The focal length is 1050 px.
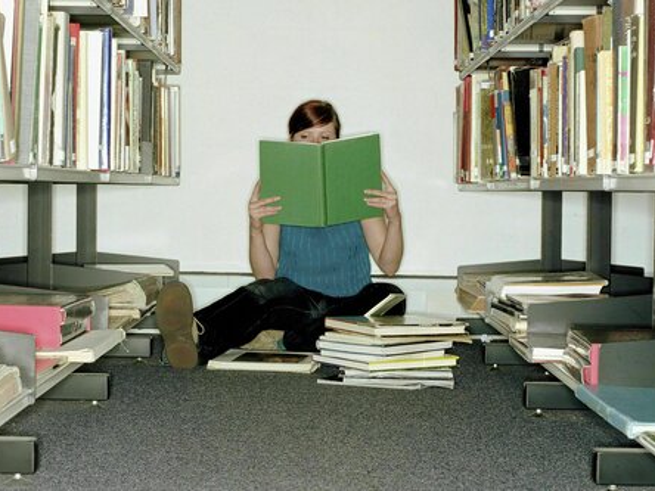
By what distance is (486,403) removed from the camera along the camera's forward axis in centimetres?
268

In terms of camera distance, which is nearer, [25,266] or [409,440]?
[409,440]

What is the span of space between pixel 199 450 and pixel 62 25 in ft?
3.40

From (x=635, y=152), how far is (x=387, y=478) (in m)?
0.73

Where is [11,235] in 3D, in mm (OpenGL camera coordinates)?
(-1237, 40, -4031)

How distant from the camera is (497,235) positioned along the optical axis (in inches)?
162

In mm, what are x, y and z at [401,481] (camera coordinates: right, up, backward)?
(135, -430, -1917)

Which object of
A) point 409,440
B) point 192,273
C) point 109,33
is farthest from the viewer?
point 192,273

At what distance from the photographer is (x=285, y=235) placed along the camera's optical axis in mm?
3644

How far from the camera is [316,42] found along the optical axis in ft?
13.4

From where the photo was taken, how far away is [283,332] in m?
3.50

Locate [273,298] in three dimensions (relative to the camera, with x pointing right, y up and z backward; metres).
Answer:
(-0.18, -0.18, -3.44)

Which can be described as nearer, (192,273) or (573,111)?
(573,111)

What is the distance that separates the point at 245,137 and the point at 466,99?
2.99 feet

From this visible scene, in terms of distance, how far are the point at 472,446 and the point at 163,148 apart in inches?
76.6

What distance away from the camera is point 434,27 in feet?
13.4

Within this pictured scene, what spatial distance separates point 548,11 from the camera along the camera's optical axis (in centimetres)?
243

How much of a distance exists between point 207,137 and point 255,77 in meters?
0.30

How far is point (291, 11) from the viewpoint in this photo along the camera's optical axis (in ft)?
13.4

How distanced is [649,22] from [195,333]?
182cm

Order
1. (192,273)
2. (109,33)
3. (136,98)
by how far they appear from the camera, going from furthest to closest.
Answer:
(192,273), (136,98), (109,33)

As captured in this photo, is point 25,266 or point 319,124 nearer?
point 25,266

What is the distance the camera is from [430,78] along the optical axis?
160 inches
